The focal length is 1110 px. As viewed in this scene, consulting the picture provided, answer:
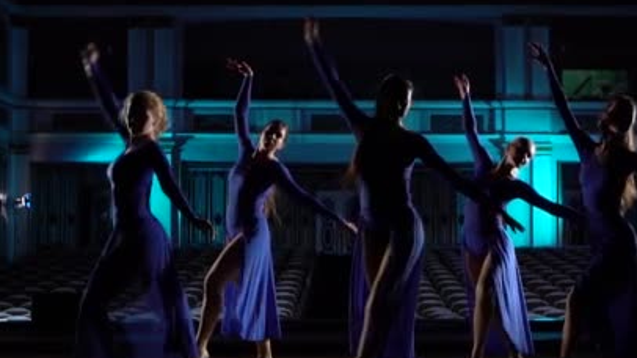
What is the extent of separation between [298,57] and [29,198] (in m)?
6.28

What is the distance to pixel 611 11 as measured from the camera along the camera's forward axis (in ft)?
72.5

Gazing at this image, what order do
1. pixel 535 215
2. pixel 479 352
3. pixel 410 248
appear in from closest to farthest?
1. pixel 410 248
2. pixel 479 352
3. pixel 535 215

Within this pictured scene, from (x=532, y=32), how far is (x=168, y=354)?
17.5 metres

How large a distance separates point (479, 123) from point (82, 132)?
7.83 m

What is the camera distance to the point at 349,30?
2350 cm

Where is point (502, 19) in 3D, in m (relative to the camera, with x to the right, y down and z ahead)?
(3.69, -3.19, 22.14)

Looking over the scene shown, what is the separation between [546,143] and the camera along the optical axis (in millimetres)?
21600

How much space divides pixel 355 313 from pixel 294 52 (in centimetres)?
1866

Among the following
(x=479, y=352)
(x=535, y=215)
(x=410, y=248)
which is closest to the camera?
(x=410, y=248)

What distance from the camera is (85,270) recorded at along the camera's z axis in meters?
18.0

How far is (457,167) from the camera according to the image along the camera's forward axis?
72.2ft

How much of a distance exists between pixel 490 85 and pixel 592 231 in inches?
708

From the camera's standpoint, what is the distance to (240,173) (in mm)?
7137

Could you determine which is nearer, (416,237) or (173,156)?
(416,237)

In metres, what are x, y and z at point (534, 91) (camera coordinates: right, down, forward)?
(4.32, -1.74, 22.09)

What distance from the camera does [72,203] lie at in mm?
22607

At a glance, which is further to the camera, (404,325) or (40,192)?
(40,192)

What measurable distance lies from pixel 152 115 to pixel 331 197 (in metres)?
16.9

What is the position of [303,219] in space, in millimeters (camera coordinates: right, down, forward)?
(-308, 830, 23037)

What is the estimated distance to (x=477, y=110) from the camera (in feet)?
71.7

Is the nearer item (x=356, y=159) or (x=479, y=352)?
(x=356, y=159)

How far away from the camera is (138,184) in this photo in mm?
5632
